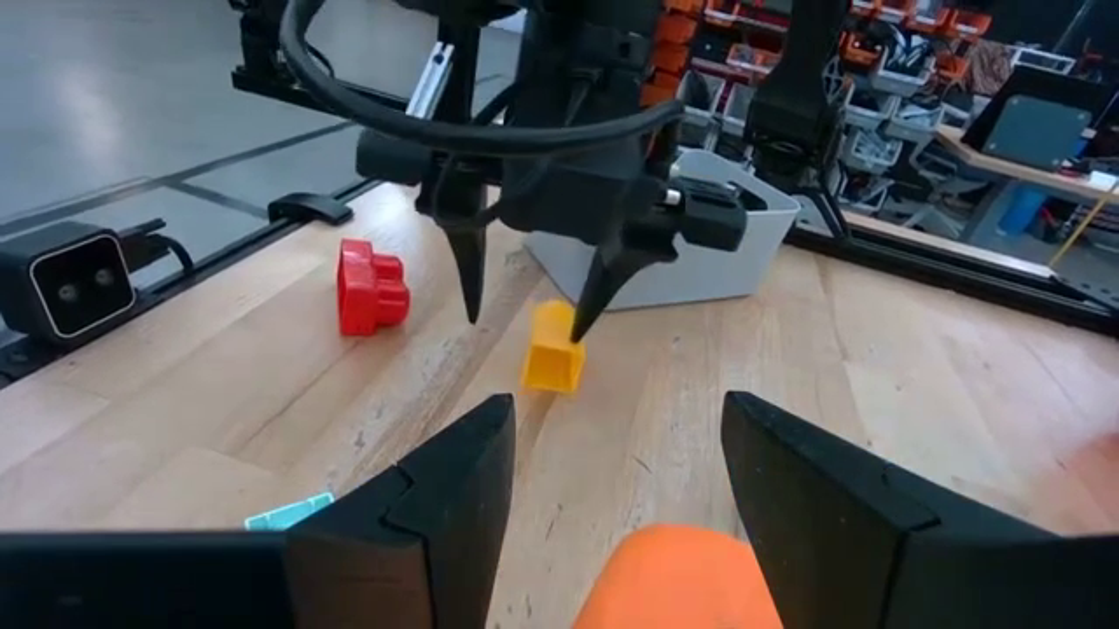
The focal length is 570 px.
(1) What would you say the width of the yellow block at (556, 357) is in centimeters?
Solution: around 3.2 centimeters
